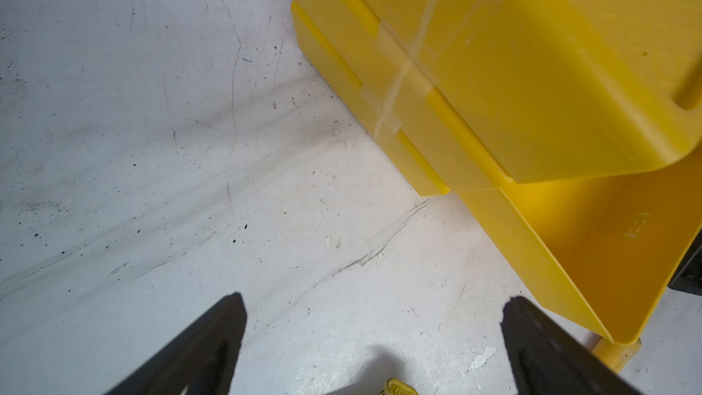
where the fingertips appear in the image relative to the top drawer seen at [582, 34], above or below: Below
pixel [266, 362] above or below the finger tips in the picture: Below
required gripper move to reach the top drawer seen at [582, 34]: Right 0.063 meters, up 0.082 meters, forward 0.028 meters
